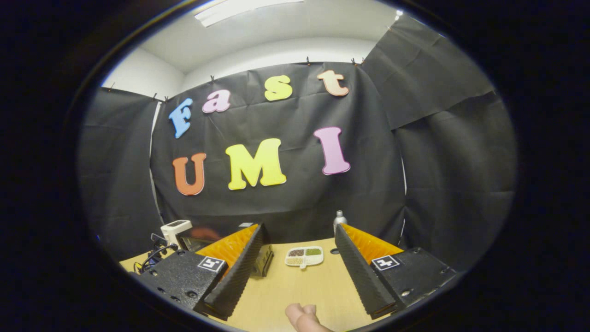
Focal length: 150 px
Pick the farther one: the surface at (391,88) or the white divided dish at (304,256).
the surface at (391,88)
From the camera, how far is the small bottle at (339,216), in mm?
about 595 mm
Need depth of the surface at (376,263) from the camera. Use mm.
about 61 mm
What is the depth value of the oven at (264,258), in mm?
about 454 mm
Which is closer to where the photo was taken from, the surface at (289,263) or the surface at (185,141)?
the surface at (289,263)
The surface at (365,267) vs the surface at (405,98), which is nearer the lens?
the surface at (365,267)
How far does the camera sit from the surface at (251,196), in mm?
about 814 mm
